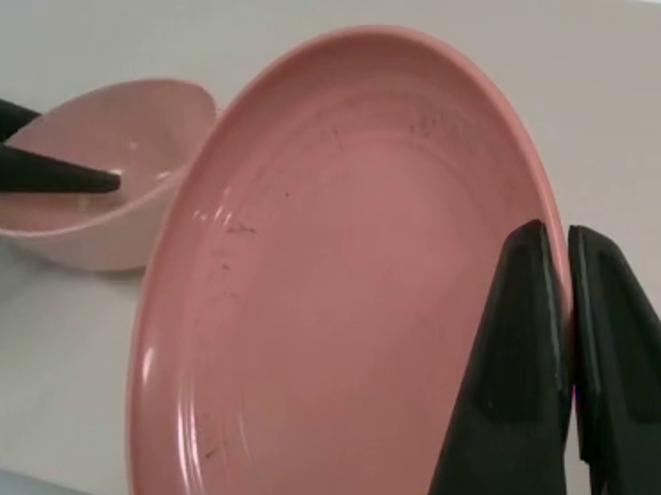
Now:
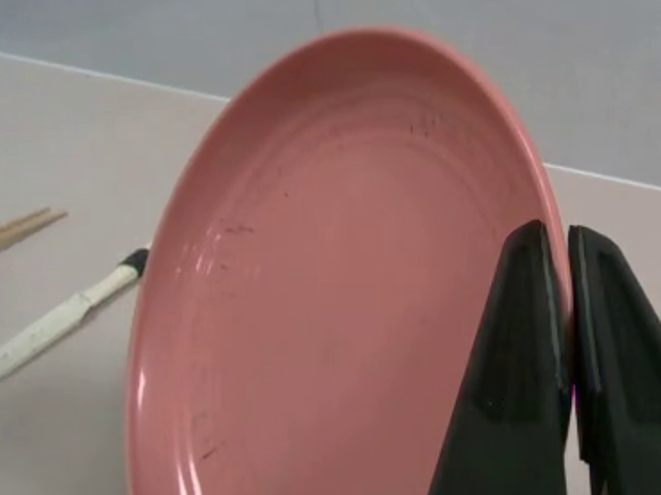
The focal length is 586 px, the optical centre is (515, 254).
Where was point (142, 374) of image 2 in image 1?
moved
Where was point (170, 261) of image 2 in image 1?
moved
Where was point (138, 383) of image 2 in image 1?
moved
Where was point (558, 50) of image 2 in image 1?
out of view
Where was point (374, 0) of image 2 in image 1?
out of view
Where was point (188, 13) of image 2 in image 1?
out of view
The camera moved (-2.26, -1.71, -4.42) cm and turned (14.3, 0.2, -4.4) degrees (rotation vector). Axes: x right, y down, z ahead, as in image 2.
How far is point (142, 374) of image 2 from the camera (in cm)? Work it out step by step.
Match in image 1: it moved, so can't triangulate
Depth by eye ≈ 18.2 cm
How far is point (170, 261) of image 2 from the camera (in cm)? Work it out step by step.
Match in image 1: it moved, so can't triangulate
Depth by eye ≈ 18.6 cm
